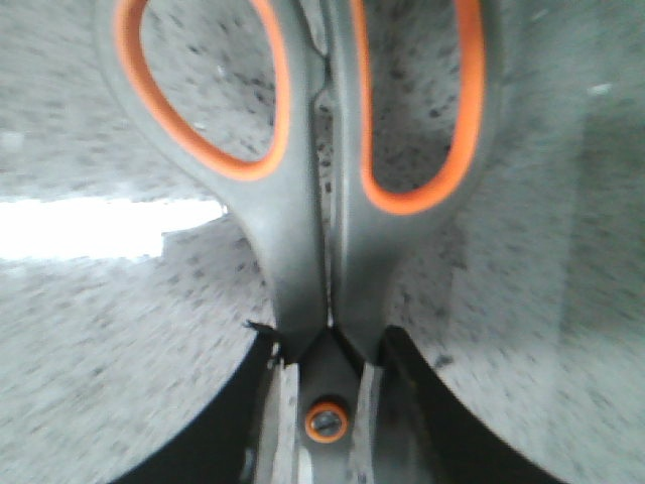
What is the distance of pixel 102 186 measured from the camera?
144 mm

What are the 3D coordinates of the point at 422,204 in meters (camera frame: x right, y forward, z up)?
(0.021, 0.107, 0.006)

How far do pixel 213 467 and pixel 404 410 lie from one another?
0.109 ft

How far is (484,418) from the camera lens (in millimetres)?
167

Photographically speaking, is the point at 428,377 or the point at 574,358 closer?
the point at 428,377

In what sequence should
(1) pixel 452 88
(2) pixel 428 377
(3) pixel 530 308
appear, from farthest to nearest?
1. (3) pixel 530 308
2. (1) pixel 452 88
3. (2) pixel 428 377

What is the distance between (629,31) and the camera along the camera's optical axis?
0.447 feet

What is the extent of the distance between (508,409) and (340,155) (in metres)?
0.113

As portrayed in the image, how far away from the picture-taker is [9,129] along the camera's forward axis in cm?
13.9

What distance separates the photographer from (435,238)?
0.491 ft

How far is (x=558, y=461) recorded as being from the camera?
0.171 meters

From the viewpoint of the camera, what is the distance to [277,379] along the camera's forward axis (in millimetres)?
96

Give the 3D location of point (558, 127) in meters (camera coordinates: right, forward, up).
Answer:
(0.067, 0.143, 0.030)

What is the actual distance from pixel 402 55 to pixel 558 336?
10.1 cm

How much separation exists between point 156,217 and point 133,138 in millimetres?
23

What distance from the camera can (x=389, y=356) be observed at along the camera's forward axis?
0.334 ft

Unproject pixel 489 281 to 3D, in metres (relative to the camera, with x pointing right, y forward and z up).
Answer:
(0.051, 0.154, -0.016)

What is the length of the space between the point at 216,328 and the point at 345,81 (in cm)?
9.2

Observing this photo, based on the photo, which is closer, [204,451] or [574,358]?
[204,451]

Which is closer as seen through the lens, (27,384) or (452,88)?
(452,88)

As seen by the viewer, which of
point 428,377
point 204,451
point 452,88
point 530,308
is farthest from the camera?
point 530,308

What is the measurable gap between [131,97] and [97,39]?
0.012m

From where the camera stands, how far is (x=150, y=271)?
0.151 metres
